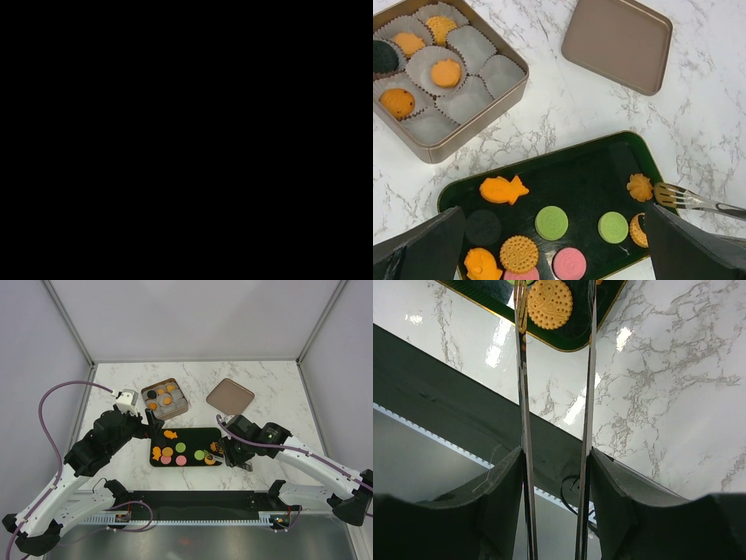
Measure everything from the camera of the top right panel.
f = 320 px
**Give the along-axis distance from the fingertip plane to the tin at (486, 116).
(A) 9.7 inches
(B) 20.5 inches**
(A) 9.7 inches

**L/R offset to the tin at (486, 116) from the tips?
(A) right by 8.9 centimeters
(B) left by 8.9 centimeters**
(B) left by 8.9 centimeters

